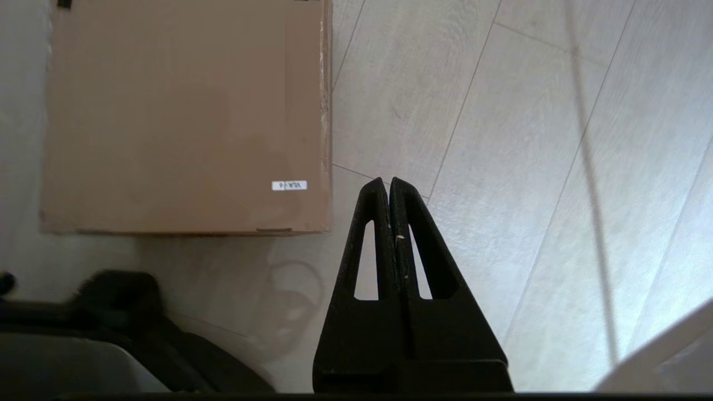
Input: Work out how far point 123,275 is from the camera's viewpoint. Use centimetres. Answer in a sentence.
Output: Point 123,275 is at a depth of 51.1 centimetres.
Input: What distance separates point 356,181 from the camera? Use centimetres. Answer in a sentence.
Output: The distance from the camera to point 356,181 is 54.8 centimetres.
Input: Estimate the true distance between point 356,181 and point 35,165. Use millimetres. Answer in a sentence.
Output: The distance of point 356,181 from point 35,165 is about 497 millimetres.
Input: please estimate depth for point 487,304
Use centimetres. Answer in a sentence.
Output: The camera sees point 487,304 at a depth of 55.0 centimetres.
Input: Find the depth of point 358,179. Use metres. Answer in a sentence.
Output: Point 358,179 is at a depth of 0.547 metres.
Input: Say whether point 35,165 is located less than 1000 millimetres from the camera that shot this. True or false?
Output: true
